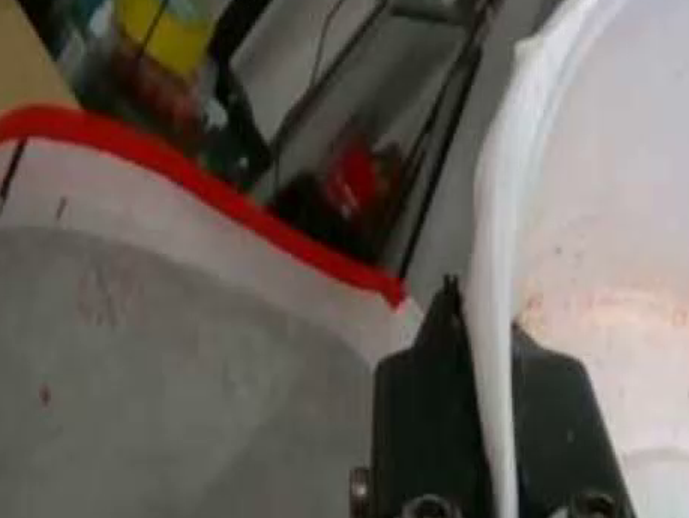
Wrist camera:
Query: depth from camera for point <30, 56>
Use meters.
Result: 0.703 m
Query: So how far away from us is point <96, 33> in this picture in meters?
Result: 0.958 m
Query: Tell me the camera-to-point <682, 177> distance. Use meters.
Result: 0.183 m
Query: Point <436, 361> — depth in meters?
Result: 0.123 m
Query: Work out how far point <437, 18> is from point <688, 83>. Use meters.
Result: 1.989 m
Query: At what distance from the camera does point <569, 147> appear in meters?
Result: 0.169 m
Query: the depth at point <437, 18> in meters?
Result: 2.091 m
